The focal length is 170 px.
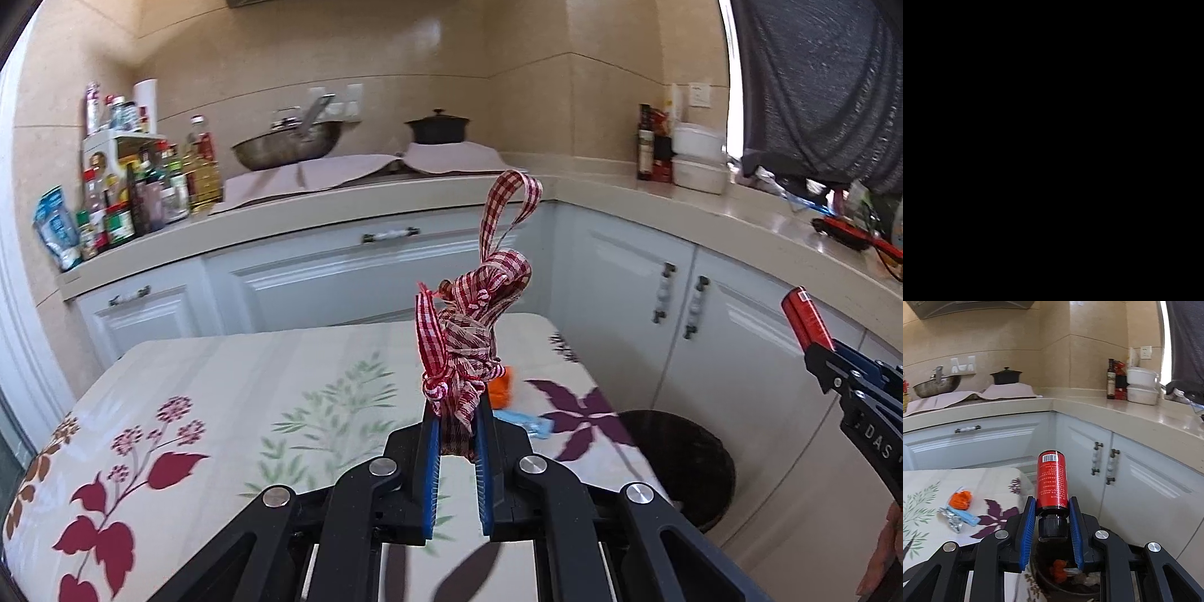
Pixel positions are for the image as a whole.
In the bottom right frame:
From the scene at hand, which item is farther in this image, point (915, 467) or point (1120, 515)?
point (915, 467)

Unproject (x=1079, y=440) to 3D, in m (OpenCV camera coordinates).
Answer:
(0.105, -0.044, 0.678)

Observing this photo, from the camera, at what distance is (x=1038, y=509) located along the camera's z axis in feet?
0.370

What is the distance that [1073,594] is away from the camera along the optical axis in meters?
0.286

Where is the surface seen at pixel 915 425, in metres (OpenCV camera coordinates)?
(-0.592, -0.121, 0.565)

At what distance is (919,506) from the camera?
0.312 metres

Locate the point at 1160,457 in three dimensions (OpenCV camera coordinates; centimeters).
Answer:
(25.0, 1.2, 34.5)

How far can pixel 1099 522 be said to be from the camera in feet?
2.031

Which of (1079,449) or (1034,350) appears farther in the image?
(1034,350)

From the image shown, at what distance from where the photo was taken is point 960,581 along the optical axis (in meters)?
0.051

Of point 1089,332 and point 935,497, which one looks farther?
point 1089,332

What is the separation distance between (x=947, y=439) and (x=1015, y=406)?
1.114 feet

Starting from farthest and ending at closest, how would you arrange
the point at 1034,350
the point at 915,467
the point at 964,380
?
the point at 1034,350
the point at 964,380
the point at 915,467

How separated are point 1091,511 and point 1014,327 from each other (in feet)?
4.418

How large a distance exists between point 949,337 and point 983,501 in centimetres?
124.8

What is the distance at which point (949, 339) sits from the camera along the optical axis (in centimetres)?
89.4

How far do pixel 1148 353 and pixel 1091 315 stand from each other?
0.410 meters

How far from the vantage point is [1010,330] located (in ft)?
3.461

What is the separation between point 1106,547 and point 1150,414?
1.582ft

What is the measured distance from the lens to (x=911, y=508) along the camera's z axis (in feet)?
0.975

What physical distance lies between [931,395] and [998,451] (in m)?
0.514

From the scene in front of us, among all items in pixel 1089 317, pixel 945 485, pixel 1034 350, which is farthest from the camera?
pixel 1034 350

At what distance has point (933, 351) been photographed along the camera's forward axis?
0.872 meters
